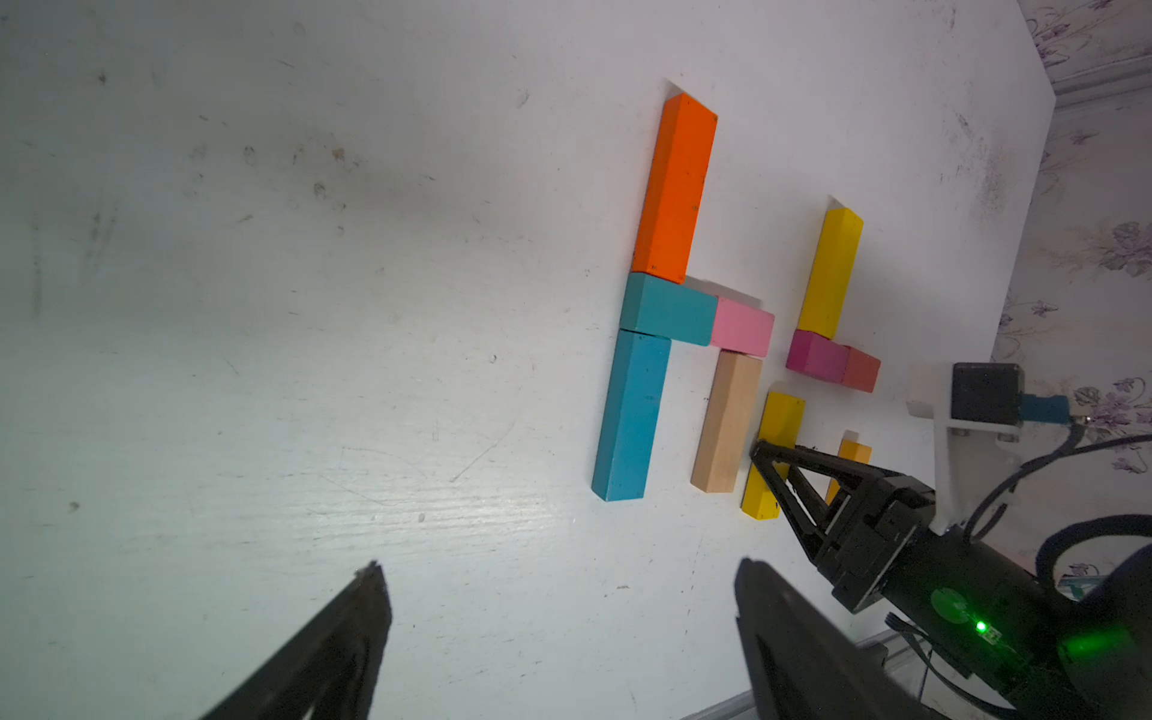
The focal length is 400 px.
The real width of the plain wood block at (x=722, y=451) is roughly 3.0 centimeters.
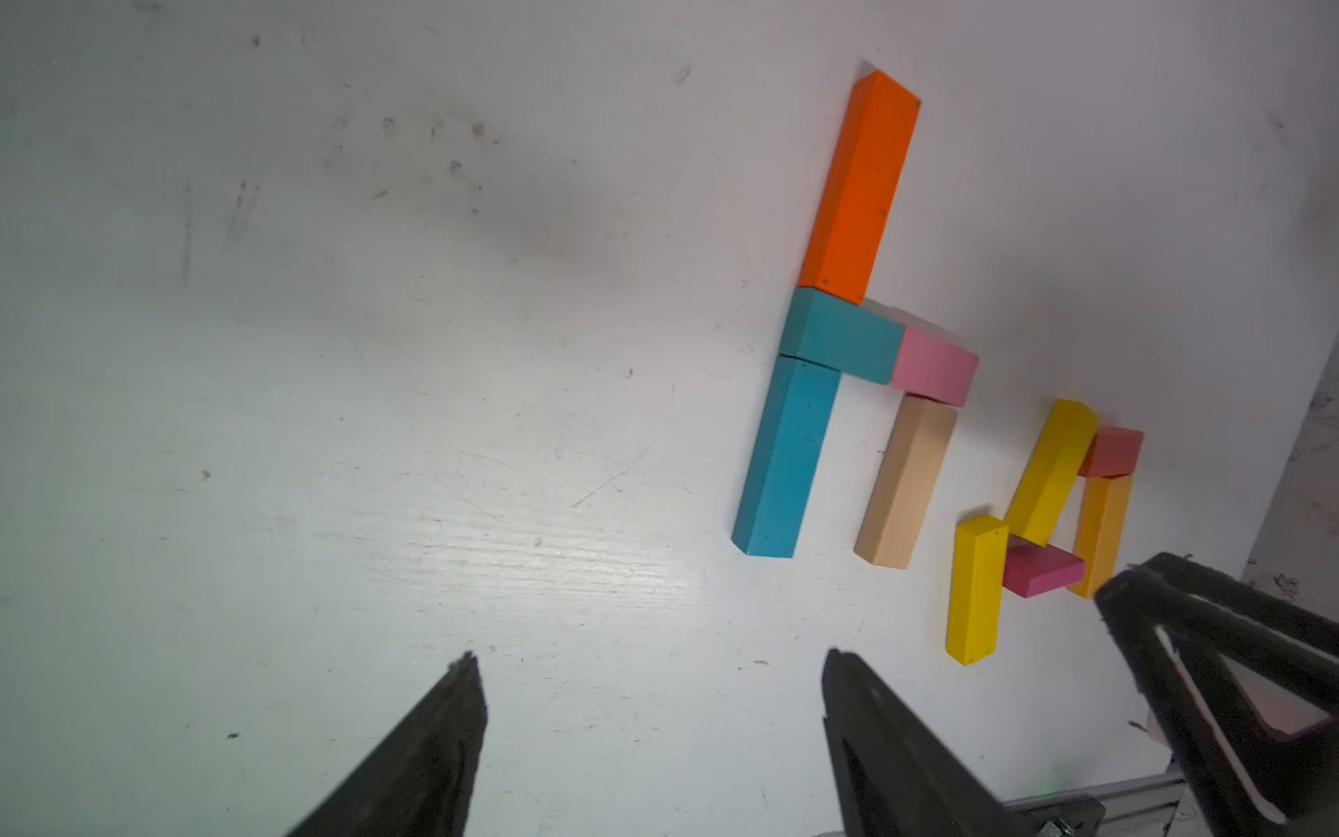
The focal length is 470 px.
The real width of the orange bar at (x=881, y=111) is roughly 3.1 centimeters.
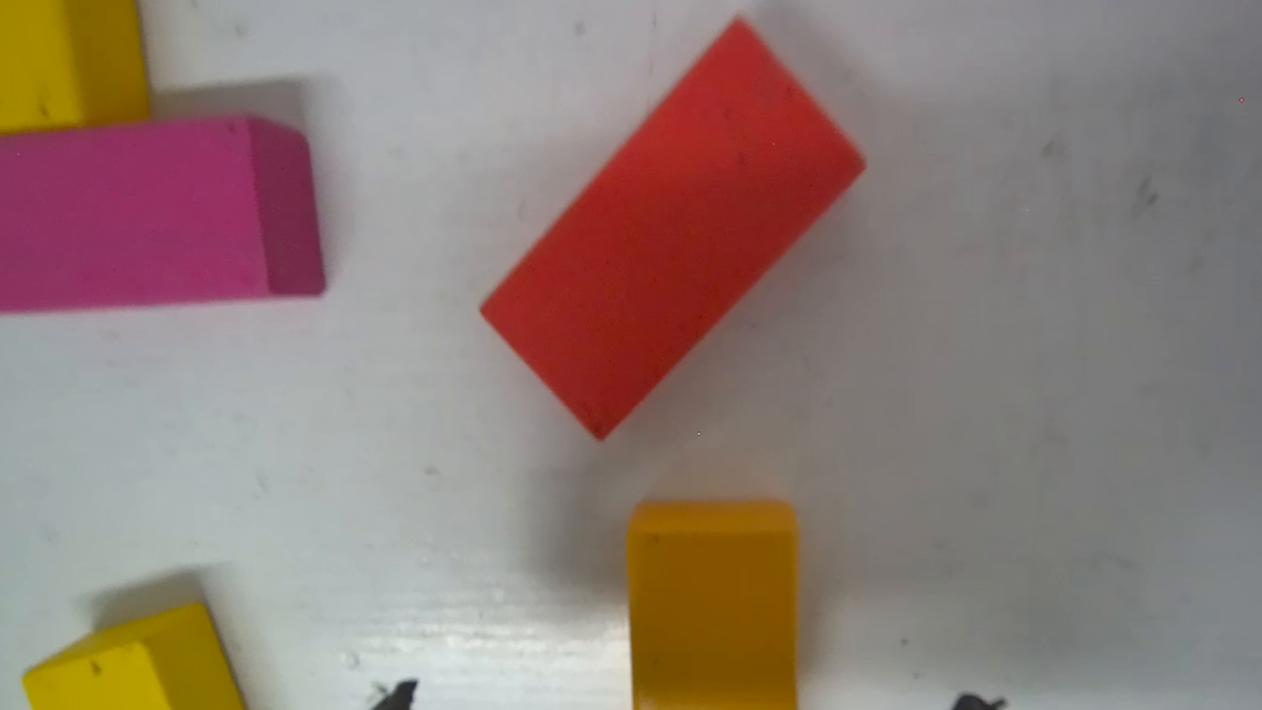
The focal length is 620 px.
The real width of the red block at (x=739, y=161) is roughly 2.8 centimeters.
